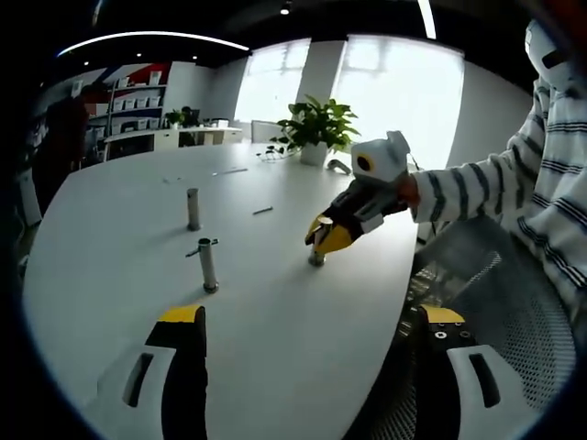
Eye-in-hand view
Tell me the distance between the camera and the spot at <200, 249>.
[a] 3.6 cm
[b] 34.4 cm
[c] 7.6 cm
[d] 16.1 cm
[d]

Need the closer of the spot at <373, 227> and the spot at <385, 124> to the camera.
[a] the spot at <385, 124>
[b] the spot at <373, 227>
[b]

Between the spot at <266, 369> and the spot at <444, 151>, which is nearer the lens?
[a] the spot at <266, 369>
[b] the spot at <444, 151>
[a]

